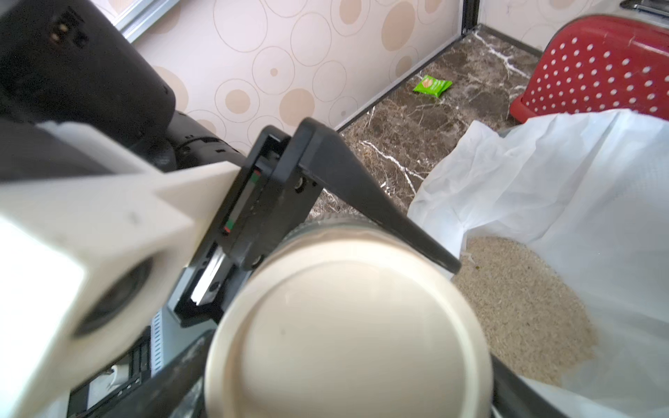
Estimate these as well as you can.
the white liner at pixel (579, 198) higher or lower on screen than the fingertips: Higher.
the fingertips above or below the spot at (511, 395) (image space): Above.
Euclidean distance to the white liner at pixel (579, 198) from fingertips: 30.8 cm.
